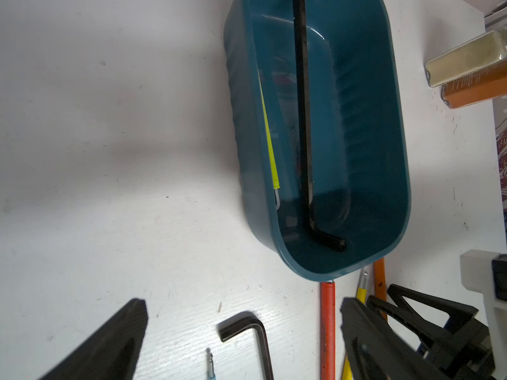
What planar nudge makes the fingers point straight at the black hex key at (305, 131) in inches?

2.4 in right, 1.5 in up

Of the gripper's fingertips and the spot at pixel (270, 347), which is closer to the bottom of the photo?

the spot at pixel (270, 347)

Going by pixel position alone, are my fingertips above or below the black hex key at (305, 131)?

below

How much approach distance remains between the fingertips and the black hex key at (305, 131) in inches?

5.9 in

